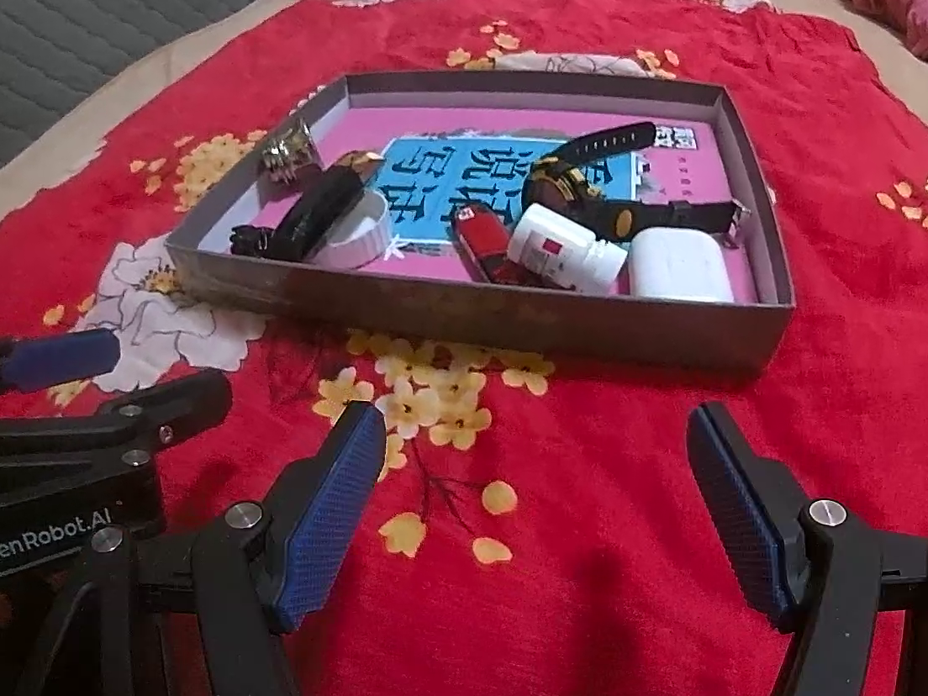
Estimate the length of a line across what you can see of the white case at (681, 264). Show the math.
Physical size ≈ 4.3 cm
Endpoints: (628, 262), (726, 267)
Size in the image = √((726 - 628)² + (267 - 262)²) = 98 px
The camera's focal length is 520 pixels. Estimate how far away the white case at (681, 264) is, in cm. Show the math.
Distance = focal length × physical size / size in the image = 520 × 4.3 / 98 = 22.8 cm
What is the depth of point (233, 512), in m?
0.070
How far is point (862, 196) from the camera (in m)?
0.290
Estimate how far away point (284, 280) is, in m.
0.214
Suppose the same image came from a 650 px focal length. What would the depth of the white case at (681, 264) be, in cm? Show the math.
Distance = focal length × physical size / size in the image = 650 × 4.3 / 98 = 28.5 cm
